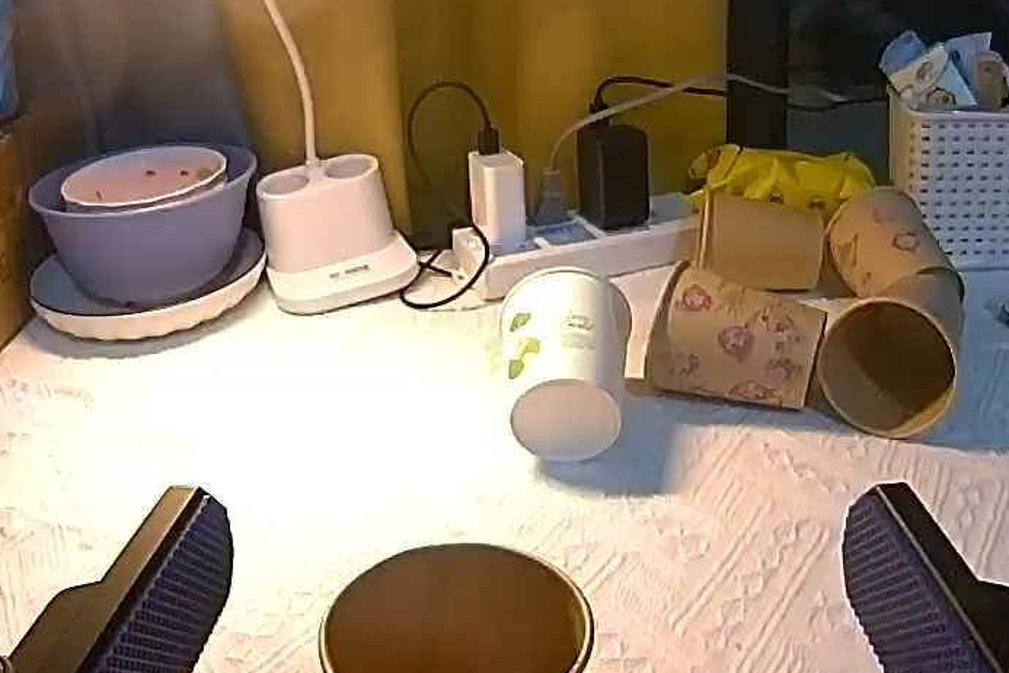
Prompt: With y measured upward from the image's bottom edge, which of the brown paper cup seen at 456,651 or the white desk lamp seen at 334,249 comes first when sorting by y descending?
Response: the white desk lamp

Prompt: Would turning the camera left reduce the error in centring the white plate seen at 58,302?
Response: yes

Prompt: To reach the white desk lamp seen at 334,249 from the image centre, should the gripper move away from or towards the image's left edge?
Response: towards

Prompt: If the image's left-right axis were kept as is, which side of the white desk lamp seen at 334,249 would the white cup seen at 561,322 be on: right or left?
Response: right

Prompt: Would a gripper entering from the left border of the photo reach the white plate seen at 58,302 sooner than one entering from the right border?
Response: yes

